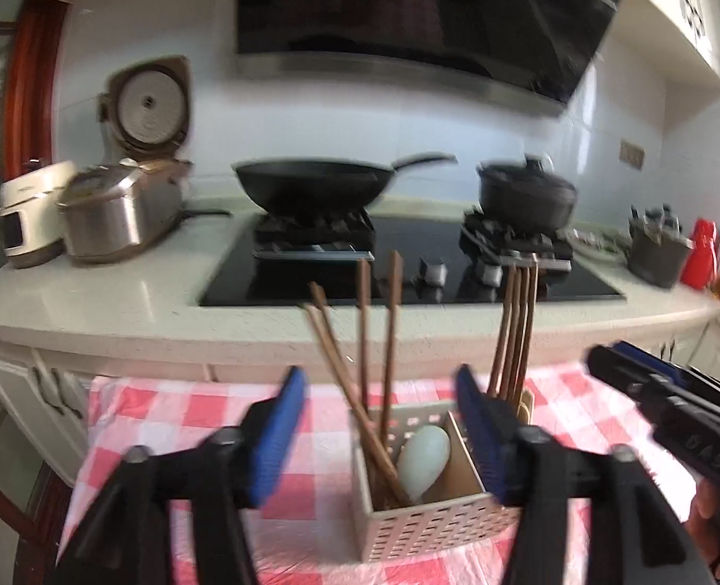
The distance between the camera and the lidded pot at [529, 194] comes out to 55cm.
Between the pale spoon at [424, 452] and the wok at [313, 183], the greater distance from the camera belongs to the wok.
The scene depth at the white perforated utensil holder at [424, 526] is 17cm.
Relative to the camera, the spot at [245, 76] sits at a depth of 68cm.
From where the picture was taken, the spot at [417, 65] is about 63cm away.
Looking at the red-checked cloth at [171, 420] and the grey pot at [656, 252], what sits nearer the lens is the red-checked cloth.
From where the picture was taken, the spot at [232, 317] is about 40cm away.
